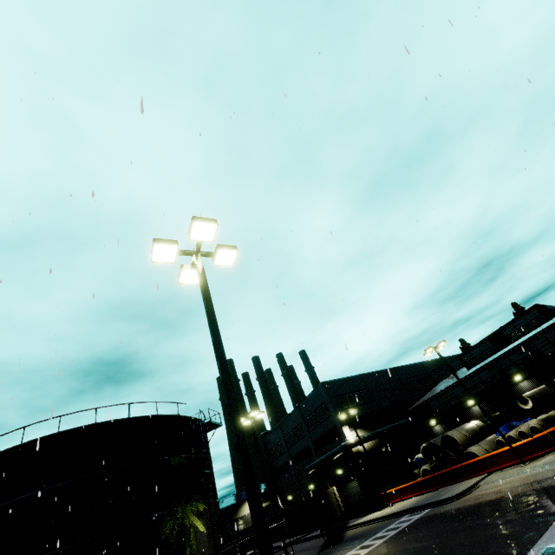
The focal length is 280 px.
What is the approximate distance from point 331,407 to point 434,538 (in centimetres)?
2398

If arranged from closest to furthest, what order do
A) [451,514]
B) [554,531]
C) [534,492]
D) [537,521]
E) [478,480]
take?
[554,531], [537,521], [534,492], [451,514], [478,480]

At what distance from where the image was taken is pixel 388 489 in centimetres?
3162

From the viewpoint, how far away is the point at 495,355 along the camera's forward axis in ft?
102

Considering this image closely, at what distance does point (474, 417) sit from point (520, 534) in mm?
25663

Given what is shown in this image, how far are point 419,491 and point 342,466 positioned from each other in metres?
10.8

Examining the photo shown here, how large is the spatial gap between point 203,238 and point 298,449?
47186mm

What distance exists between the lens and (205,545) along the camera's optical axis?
18.9m

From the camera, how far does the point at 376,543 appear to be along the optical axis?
739 inches

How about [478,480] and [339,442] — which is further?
[339,442]

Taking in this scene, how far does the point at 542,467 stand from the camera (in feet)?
59.7

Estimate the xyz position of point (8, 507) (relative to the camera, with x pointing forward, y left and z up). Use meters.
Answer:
(15.74, 15.27, -13.06)

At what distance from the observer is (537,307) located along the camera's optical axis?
2959 centimetres

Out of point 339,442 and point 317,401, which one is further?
point 317,401

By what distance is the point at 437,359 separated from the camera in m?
55.1

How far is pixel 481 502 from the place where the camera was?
1695 cm

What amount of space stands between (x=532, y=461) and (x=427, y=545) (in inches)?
519

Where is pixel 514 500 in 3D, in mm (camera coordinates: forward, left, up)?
(14570, -12453, -11725)

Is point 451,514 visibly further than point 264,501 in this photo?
No

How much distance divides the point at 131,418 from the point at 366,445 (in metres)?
29.6

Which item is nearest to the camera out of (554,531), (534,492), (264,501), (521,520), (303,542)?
(554,531)

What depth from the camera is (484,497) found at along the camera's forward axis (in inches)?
701

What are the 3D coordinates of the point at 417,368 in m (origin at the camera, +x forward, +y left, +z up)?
(50.88, -25.68, -16.61)
